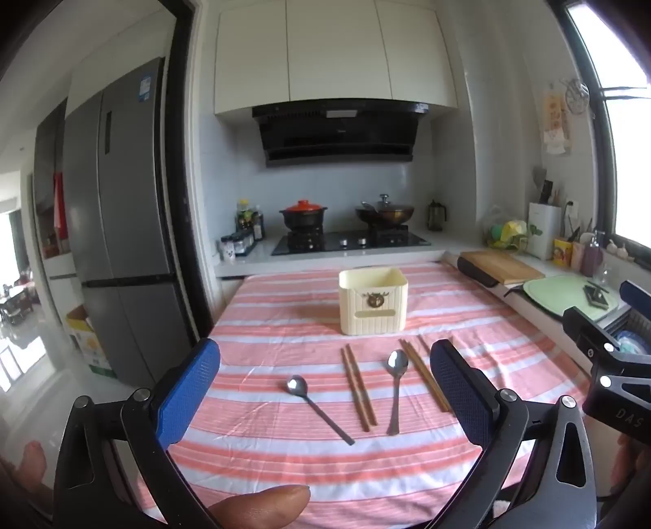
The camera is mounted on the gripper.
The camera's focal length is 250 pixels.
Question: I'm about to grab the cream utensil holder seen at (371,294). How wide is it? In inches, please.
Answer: Looks like 6.1 in.

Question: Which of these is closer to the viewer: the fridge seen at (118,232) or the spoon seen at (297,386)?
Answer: The spoon, I think.

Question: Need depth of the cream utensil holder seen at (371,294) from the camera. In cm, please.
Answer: Around 54.2 cm.

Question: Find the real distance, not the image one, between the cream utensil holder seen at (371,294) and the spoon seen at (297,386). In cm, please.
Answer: roughly 25.2 cm

